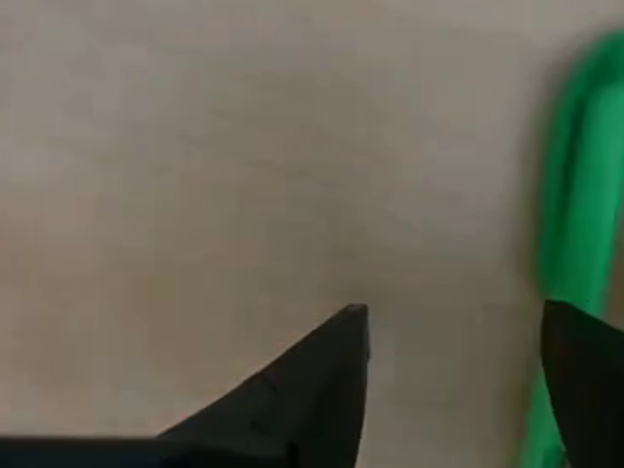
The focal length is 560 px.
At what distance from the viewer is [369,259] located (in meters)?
0.11

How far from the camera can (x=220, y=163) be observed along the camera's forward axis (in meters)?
0.11

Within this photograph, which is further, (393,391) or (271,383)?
(393,391)

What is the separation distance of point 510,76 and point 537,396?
0.221ft

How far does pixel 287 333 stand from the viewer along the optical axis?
11.1 centimetres

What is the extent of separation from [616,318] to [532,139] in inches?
1.69

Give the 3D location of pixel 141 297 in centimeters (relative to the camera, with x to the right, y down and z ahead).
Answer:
(-3.1, 1.2, 11.0)

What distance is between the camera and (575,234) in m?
0.10

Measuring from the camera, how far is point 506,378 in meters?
0.11

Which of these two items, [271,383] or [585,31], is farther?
[585,31]

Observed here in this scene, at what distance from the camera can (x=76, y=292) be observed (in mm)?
109

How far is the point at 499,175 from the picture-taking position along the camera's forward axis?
0.350 feet

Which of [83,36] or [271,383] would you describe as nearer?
[271,383]

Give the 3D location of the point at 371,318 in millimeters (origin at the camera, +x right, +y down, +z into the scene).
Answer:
(12, 17, 111)

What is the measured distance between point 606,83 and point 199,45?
75 mm

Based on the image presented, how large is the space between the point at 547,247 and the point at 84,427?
9.7 centimetres

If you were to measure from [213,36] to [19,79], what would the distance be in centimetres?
3.3

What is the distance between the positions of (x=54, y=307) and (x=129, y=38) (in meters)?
0.05

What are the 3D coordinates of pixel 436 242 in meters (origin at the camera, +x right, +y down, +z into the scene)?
(0.025, 0.002, 0.109)

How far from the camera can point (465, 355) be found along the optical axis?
0.371 ft

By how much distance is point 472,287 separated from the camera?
0.363 feet
